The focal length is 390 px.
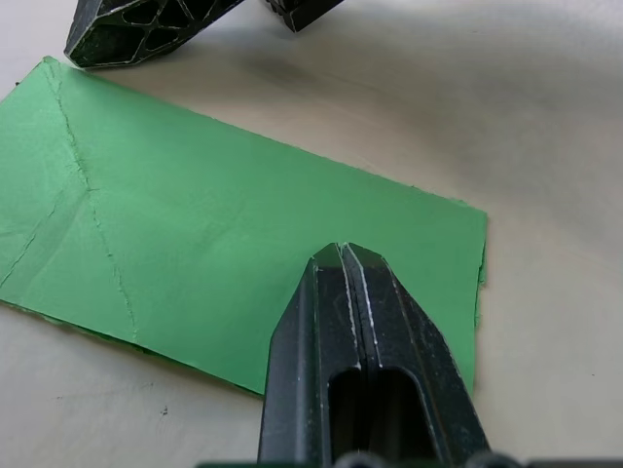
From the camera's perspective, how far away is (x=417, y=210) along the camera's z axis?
113mm

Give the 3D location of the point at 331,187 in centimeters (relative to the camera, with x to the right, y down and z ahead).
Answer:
(0.6, -1.3, 11.4)

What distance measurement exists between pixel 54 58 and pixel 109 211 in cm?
6.3

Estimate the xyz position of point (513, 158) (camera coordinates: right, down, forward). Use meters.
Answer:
(0.070, -0.026, 0.131)

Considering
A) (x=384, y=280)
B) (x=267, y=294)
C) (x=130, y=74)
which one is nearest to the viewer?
(x=384, y=280)

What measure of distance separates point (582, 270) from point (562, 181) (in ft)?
0.11

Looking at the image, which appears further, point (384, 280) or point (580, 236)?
point (580, 236)

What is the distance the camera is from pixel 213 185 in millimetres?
109

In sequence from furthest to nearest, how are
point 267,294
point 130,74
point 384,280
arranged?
point 130,74 → point 267,294 → point 384,280

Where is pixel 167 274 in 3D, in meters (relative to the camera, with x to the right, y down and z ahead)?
(-0.035, 0.010, 0.094)

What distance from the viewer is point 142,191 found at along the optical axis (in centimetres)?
10.5

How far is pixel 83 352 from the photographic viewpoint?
0.09 m

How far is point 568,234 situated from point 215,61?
0.13 m

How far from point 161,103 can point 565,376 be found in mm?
138

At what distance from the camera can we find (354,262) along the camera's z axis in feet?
0.25

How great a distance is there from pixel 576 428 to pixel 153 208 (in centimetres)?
11.9

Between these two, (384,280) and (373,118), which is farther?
(373,118)

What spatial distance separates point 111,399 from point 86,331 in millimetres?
16

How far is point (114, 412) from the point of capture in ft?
0.27

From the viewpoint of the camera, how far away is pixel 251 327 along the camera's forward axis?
90mm

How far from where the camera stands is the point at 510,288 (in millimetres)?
106

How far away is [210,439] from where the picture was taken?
0.08 metres

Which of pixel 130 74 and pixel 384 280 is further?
pixel 130 74
